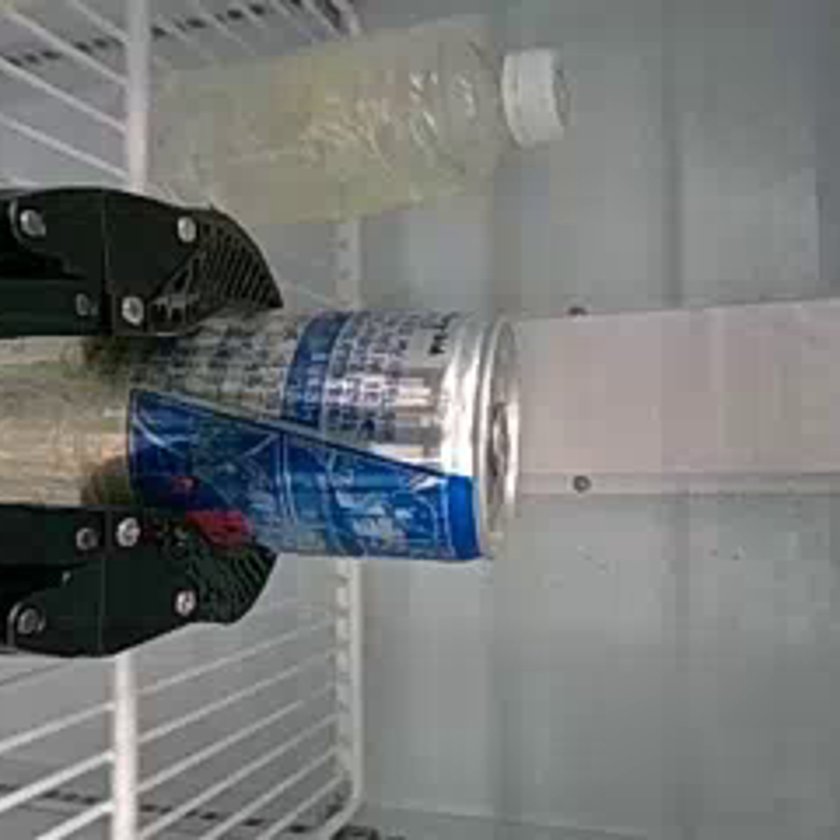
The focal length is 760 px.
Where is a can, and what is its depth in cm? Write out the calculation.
Pixel: (309, 428)
Edge pixels: (203, 327), (203, 526)
Span in pixels = 526 - 327 = 199 px
Actual span ≈ 4.0 cm
Distance from the camera = focal length × actual span / span in pixels = 760 × 4.0 / 199 = 15.3 cm
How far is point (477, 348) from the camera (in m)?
0.142
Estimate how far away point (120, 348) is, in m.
0.152
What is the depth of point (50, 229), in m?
0.119
